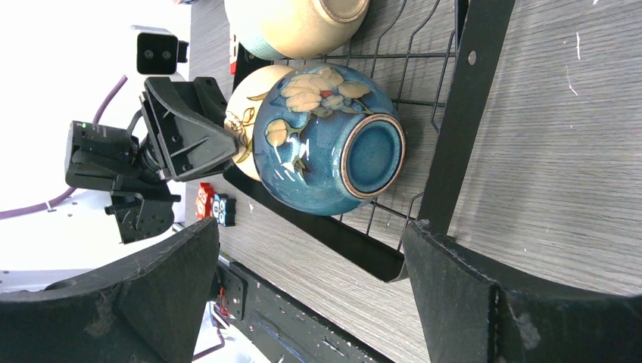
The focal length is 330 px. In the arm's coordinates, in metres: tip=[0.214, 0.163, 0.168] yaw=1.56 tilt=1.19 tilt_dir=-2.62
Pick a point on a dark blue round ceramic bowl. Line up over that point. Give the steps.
Dark blue round ceramic bowl: pixel (328, 140)
Where the gripper would land: (472, 216)
Offset right in the picture ≈ -0.039 m
Offset up in the picture ≈ 0.051 m
Picture right, in the arm's axes = (cos(yaw), sin(yaw)) = (cos(1.56), sin(1.56)) = (0.011, 1.000)
Picture up, in the arm's axes = (-sin(yaw), cos(yaw)) = (-1.000, 0.011)
Move = offset right × picture right + offset up × picture up = -0.039 × (0.011, 1.000) + 0.051 × (-1.000, 0.011) = (-0.051, -0.038) m
New position = tip + move = (0.214, 0.163) + (-0.051, -0.038) = (0.163, 0.125) m
Distance to move = √((-0.051)² + (-0.038)²) = 0.064 m
Lined up already (within 0.02 m)? 0.064 ≥ 0.02, so no
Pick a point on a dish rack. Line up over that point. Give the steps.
Dish rack: pixel (462, 69)
Where the gripper would land: (472, 216)
Offset right in the picture ≈ 0.025 m (measured in the arm's xy plane; from this camera angle, the point appears left of the landing spot)
Offset up in the picture ≈ 0.090 m
Picture right, in the arm's axes = (cos(yaw), sin(yaw)) = (cos(1.56), sin(1.56)) = (0.011, 1.000)
Picture up, in the arm's axes = (-sin(yaw), cos(yaw)) = (-1.000, 0.011)
Move = offset right × picture right + offset up × picture up = 0.025 × (0.011, 1.000) + 0.090 × (-1.000, 0.011) = (-0.090, 0.026) m
New position = tip + move = (0.214, 0.163) + (-0.090, 0.026) = (0.124, 0.189) m
Distance to move = √((-0.090)² + 0.026²) = 0.094 m
Lined up already (within 0.02 m)? 0.094 ≥ 0.02, so no
